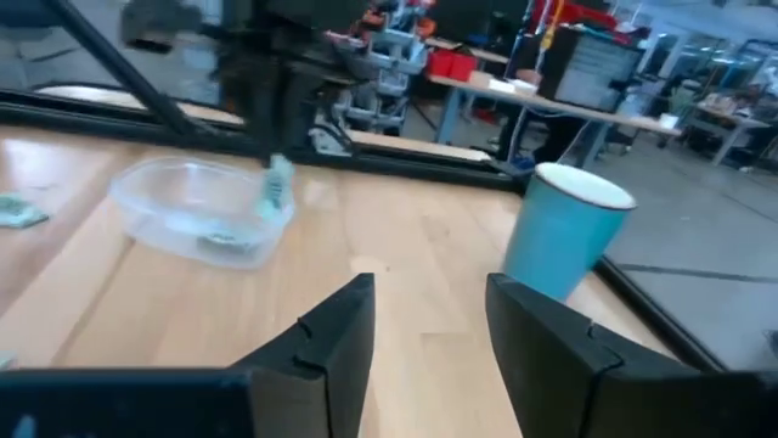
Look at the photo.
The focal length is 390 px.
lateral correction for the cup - 14.8 cm right
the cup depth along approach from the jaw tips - 23.6 cm
